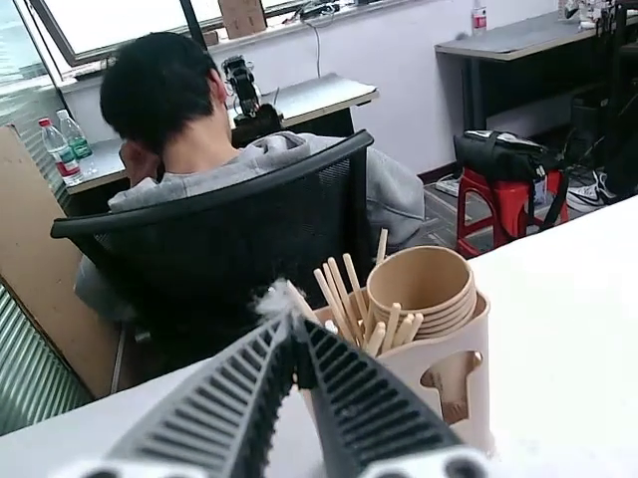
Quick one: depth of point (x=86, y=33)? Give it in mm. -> 2030
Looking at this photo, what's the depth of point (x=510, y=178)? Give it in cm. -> 144.1
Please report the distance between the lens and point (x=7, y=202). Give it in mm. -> 1123
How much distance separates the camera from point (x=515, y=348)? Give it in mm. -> 452
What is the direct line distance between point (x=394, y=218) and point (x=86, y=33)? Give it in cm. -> 190.2
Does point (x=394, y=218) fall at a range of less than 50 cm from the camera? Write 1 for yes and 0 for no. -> 0
